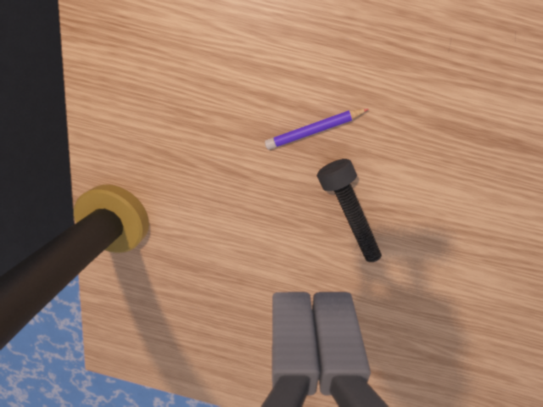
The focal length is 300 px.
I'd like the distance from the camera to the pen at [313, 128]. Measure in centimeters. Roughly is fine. Roughly 31 cm.
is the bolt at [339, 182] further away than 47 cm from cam No.
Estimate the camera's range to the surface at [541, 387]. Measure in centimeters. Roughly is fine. Its depth is about 43 cm.
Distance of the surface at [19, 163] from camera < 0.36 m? No.
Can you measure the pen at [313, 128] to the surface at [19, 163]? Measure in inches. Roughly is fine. roughly 23 in
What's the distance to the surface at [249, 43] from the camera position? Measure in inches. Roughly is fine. The depth is 11 in.
